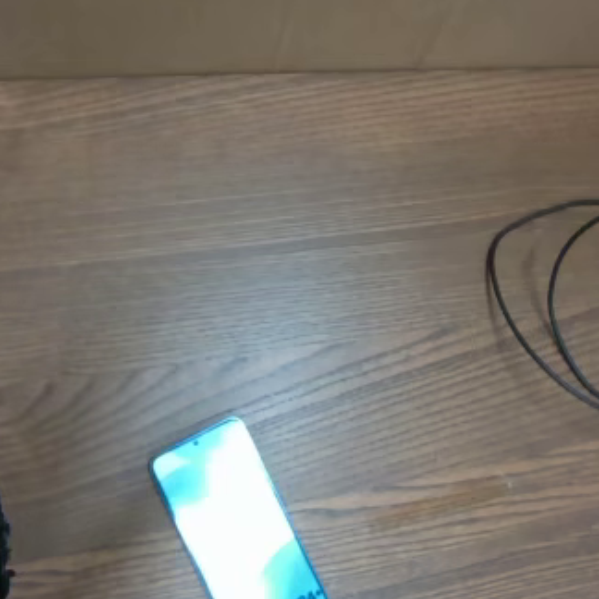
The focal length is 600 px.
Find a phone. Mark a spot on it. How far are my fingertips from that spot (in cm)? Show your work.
Where the fingertips would meet: at (290, 511), depth ~ 9.5 cm
Phone: at (263, 585), depth ~ 43.7 cm
Ahead = object depth - fingertip depth = 43.7 - 9.5 = 34.2 cm
Right of the fingertips ~ -2.3 cm
Down from the fingertips ~ 17.5 cm
Straight-line distance = sqrt(ahead**2 + right**2 + down**2) = sqrt(34.2**2 + (-2.3)**2 + 17.5**2) = 38.5 cm
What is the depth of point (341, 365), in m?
0.499
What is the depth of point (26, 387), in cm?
44.2
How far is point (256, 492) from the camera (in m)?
0.452
